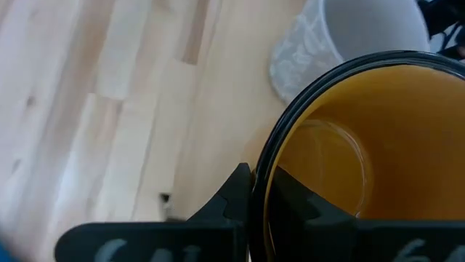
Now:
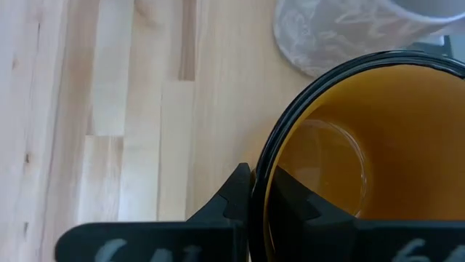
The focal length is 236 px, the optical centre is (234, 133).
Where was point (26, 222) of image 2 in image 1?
[19, 159]
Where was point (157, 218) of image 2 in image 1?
[141, 179]
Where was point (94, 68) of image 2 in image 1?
[107, 34]
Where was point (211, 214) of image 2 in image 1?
on the gripper
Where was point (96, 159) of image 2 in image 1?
[94, 116]
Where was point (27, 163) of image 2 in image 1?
[28, 105]
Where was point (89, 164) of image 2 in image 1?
[87, 119]
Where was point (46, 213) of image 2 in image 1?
[38, 155]
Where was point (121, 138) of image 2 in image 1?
[121, 102]
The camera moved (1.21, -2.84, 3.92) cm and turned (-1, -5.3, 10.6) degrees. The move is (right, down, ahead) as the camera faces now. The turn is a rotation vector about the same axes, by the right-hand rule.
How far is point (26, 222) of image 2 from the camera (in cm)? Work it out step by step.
Match in image 1: (19, 159)
Lens distortion: small
Without the rotation = (19, 159) rotated by (1, 5.3, -10.6) degrees = (64, 187)
Disparity in x = 64 - 26 = 38 px
Pixels from centre = 64 - 234 = -170 px
Depth = (focal length · move right - pixels from centre · move ahead) / disparity = (236 · 1.21 - (-170) · 3.92) / 38 = (285.56 - (-666.4)) / 38 = 951.96 / 38 = 25.1 cm
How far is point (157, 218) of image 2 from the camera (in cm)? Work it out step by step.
Match in image 1: (141, 179)
Lens distortion: small
Without the rotation = (141, 179) rotated by (1, 5.3, -10.6) degrees = (175, 187)
Disparity in y = 187 - 218 = -31 px
Pixels from centre = 187 - 133 = 54 px
Depth = (focal length · move down - pixels from centre · move ahead) / disparity = (236 · (-2.84) - 54 · 3.92) / (-31) = (-670.24 - 211.68) / (-31) = -881.92 / (-31) = 28.4 cm
